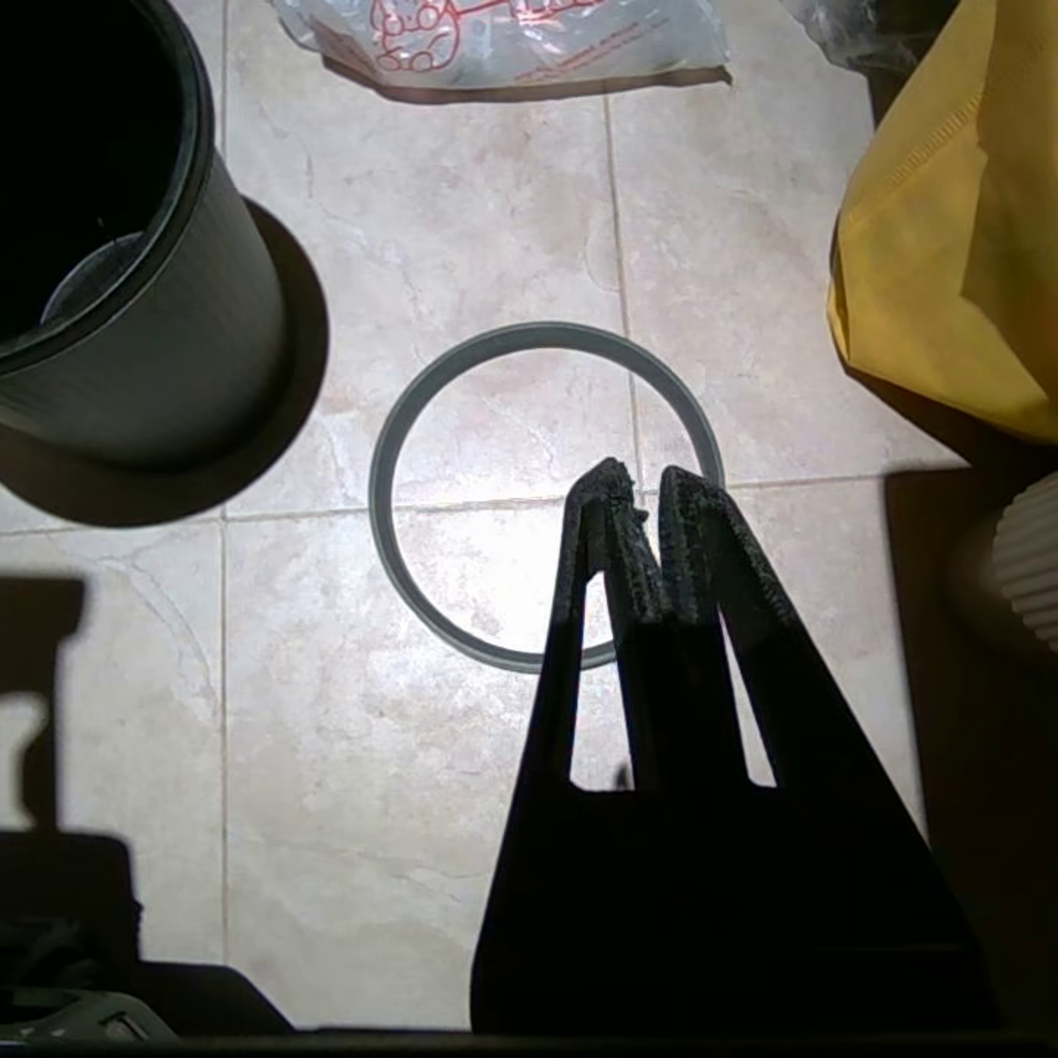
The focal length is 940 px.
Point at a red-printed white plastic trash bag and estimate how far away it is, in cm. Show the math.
Location: (410, 41)
Edge pixels: (301, 44), (725, 44)
Span in the image = 725 − 301 = 424 px
Real span ≈ 33.2 cm
Depth = focal length × real span / span in the image = 940 × 33.2 / 424 = 73.6 cm
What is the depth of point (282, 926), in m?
0.628
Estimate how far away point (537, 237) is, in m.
0.726
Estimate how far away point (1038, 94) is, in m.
0.489
